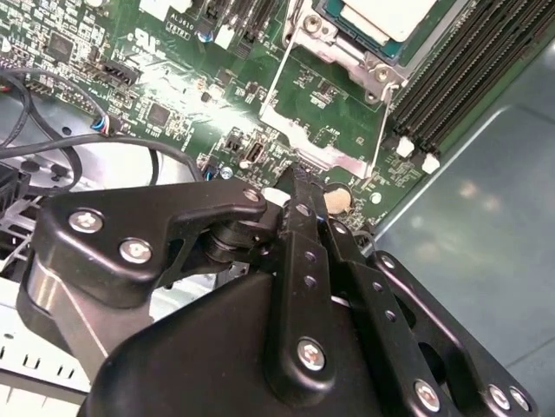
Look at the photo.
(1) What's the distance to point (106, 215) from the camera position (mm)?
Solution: Approx. 73 mm
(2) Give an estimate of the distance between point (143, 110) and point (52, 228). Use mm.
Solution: Approx. 153 mm
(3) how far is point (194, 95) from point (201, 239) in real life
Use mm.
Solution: Approx. 115 mm
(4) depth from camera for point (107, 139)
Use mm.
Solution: Approx. 197 mm
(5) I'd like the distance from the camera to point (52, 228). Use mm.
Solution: Approx. 63 mm
